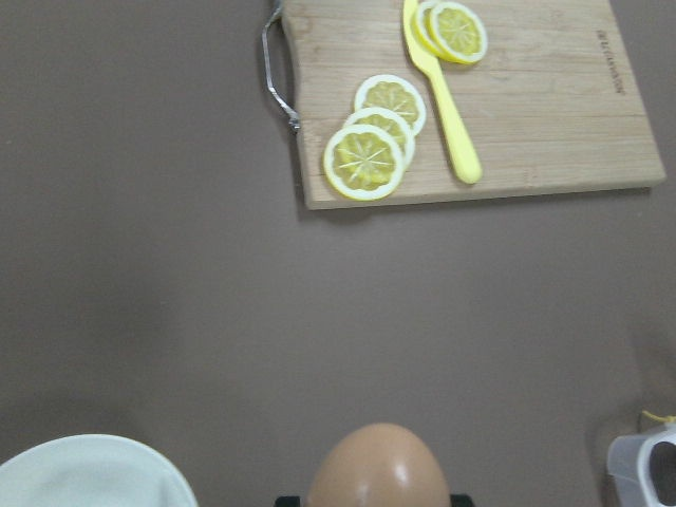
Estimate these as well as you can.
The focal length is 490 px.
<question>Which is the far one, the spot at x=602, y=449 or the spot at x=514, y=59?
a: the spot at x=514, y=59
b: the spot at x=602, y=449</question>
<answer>a</answer>
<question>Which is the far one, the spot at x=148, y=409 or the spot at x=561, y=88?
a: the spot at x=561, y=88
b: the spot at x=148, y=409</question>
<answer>a</answer>
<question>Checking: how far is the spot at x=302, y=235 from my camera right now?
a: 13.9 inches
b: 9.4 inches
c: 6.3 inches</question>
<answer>a</answer>
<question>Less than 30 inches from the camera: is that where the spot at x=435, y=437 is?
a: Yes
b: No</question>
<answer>a</answer>
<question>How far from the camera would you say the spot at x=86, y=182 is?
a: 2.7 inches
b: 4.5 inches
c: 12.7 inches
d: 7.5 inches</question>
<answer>c</answer>
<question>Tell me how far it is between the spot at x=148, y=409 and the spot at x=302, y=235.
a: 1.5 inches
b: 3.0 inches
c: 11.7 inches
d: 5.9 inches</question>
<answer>d</answer>
